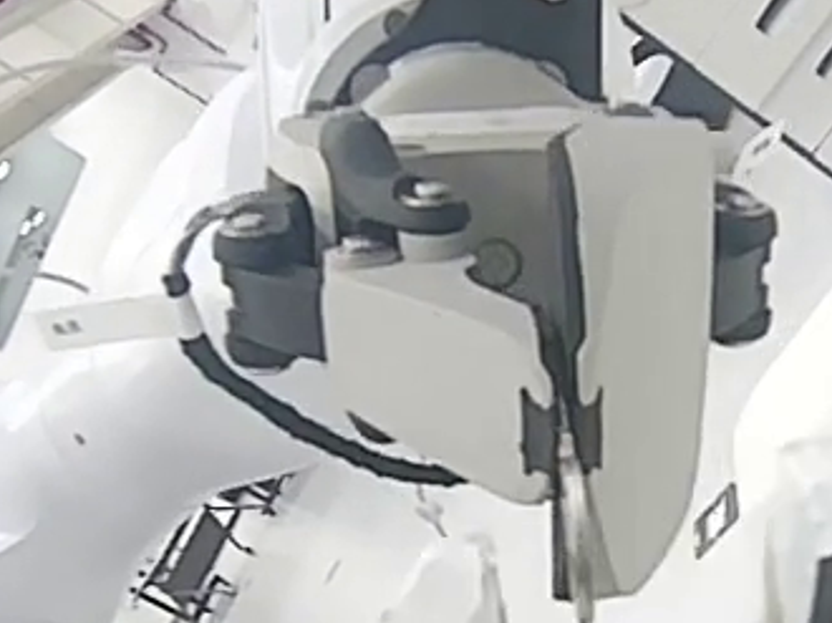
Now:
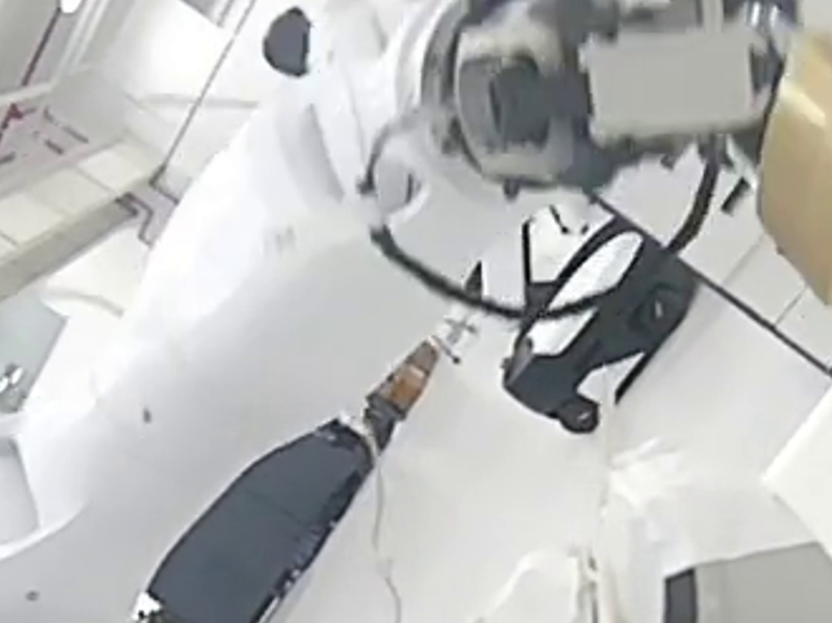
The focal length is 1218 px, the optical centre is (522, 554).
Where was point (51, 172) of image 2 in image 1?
[60, 3]
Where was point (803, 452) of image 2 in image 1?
out of view
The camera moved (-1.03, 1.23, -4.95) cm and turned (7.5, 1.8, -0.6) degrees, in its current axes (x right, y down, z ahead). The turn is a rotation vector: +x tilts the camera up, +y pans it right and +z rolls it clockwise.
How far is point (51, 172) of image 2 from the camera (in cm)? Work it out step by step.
Match in image 1: (60, 3)
Lens distortion: too large to triangulate
Estimated depth ≈ 633.0 cm
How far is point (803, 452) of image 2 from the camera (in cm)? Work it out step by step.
Match in image 1: out of view, so can't triangulate
Estimated depth ≈ 57.5 cm
